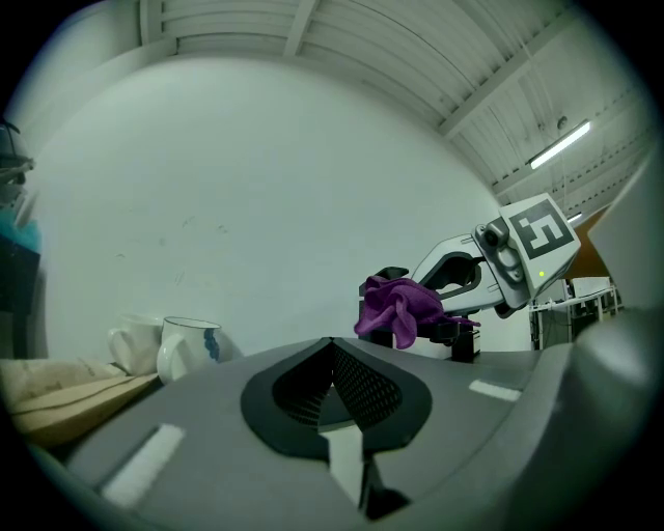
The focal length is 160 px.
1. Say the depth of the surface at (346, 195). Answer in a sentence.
I'd estimate 0.372 m.
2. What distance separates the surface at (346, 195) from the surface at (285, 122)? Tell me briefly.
Around 0.334 m.
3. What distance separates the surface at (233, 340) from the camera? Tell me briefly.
0.203 m.
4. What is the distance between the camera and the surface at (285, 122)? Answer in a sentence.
That's 0.389 m.
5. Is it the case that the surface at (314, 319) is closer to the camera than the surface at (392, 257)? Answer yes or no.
yes
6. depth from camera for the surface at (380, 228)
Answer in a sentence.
Its depth is about 0.380 m.
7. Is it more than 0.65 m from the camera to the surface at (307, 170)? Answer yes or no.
no
